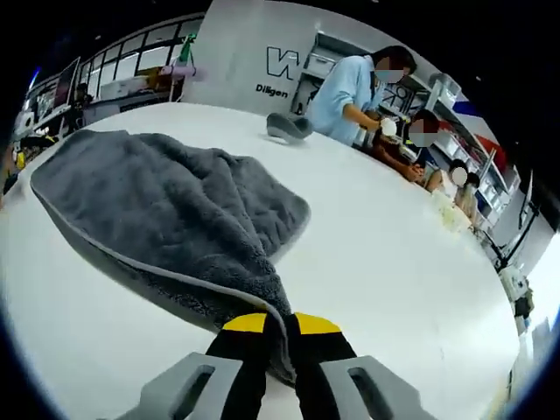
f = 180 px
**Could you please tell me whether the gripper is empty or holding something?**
Holding a cloth

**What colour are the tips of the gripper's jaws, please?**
Yellow and black

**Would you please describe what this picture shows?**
A gripper with two jaws holds the corner of a fuzzy cloth on a large table, while several people gather along the far side of the room near shelves.

**Guess how far the towel located at 166,210 is from the lens. (in inches)**
6.9 inches

